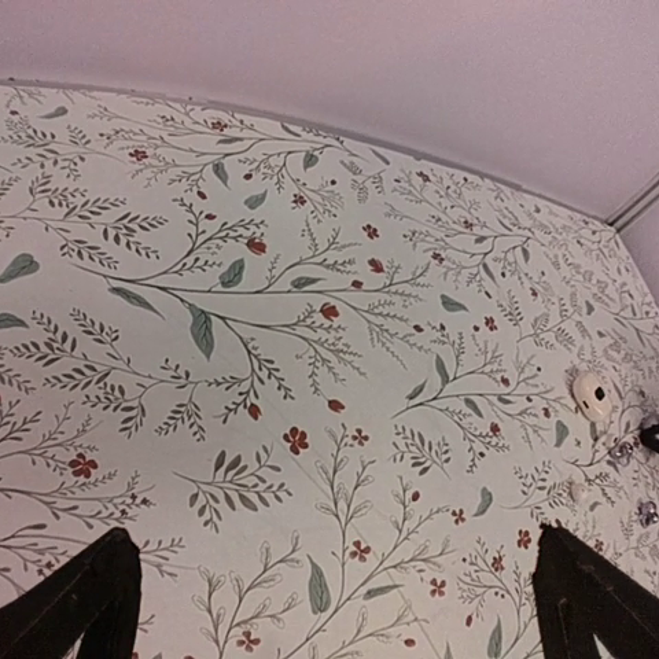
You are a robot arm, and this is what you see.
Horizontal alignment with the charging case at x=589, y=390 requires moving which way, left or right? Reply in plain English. To reach the charging case, the hand has to go right.
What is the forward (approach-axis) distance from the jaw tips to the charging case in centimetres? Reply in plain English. The forward distance from the fingertips along the tool axis to the charging case is 28.8cm.
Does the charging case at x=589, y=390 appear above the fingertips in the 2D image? Yes.
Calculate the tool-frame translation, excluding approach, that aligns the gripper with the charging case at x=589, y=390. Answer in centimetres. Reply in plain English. To line the gripper up with the charging case at x=589, y=390 in its own frame, it should move 25.2cm to the right and 15.4cm down.
